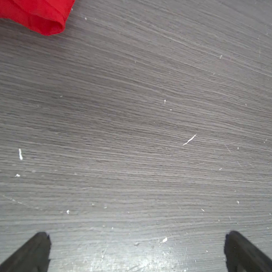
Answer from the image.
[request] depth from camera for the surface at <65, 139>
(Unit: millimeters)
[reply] Roughly 182 mm
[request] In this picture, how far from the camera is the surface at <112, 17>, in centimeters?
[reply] Roughly 20.8 cm
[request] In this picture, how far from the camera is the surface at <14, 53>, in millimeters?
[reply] Roughly 171 mm
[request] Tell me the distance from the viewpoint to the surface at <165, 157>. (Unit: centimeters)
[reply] Roughly 22.2 cm
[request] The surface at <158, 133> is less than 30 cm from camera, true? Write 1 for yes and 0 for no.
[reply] 1
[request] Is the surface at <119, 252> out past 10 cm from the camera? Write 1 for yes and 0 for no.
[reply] 1
